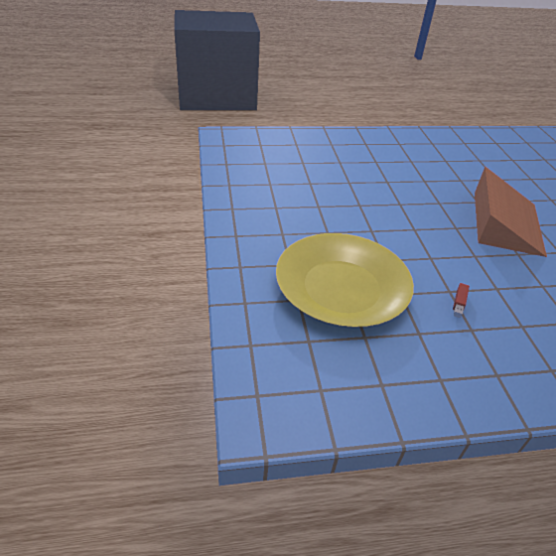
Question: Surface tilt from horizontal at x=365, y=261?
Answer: approx. 28 deg

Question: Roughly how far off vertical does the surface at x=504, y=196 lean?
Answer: approx. 62 deg

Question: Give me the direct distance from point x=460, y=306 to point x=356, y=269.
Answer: approx. 11.8 cm

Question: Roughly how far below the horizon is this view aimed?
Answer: approx. 42 deg

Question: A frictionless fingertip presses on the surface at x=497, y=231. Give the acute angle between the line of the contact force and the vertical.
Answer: approx. 90 deg

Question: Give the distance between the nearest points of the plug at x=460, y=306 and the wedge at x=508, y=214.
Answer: approx. 10.4 cm

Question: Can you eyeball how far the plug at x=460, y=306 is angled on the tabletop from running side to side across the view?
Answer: approx. 67 deg

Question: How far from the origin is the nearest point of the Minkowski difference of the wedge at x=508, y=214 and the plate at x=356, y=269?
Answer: approx. 13.2 cm

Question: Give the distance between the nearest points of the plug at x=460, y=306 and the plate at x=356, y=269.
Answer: approx. 4.7 cm

